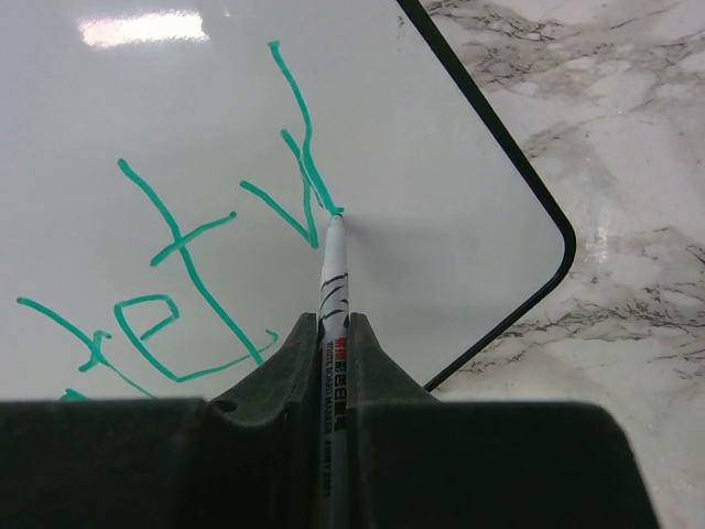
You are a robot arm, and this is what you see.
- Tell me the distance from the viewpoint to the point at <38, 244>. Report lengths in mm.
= 180
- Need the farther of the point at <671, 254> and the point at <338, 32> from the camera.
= point at <671, 254>
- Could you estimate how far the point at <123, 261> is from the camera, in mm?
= 186
